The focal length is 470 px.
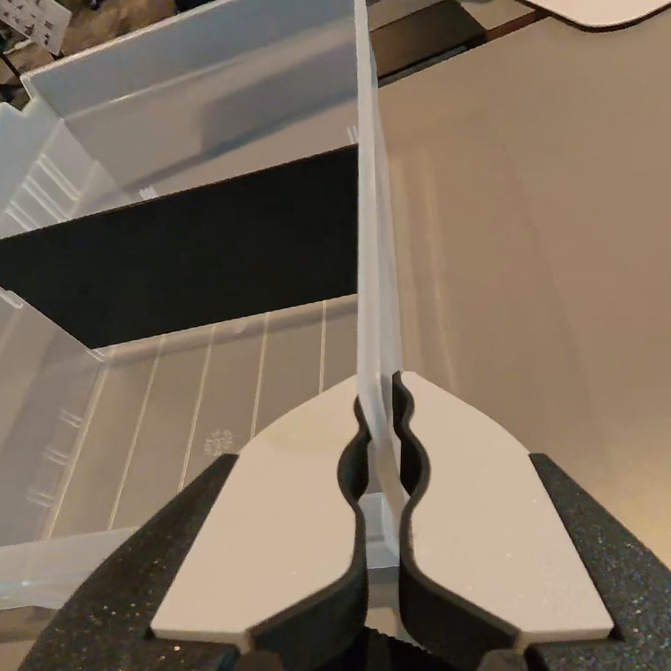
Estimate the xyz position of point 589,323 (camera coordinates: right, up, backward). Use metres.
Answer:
(0.115, 0.006, -0.200)

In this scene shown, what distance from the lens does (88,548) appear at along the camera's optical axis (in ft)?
0.484

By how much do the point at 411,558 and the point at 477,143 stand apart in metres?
0.307

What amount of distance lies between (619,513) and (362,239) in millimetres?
126

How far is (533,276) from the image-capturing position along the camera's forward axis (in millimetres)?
230

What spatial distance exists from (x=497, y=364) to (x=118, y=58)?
0.280m

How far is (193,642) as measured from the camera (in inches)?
2.27

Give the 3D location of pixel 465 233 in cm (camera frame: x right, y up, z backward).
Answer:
(7.4, 5.6, -26.7)

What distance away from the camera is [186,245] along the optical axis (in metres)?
0.238

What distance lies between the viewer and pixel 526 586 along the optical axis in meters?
0.060

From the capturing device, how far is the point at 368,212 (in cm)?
14.3

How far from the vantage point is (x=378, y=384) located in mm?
113

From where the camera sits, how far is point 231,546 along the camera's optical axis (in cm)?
7.2

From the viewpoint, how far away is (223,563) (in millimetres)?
69

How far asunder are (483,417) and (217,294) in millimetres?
190

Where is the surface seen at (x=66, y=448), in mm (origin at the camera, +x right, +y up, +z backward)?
(-138, -60, -252)
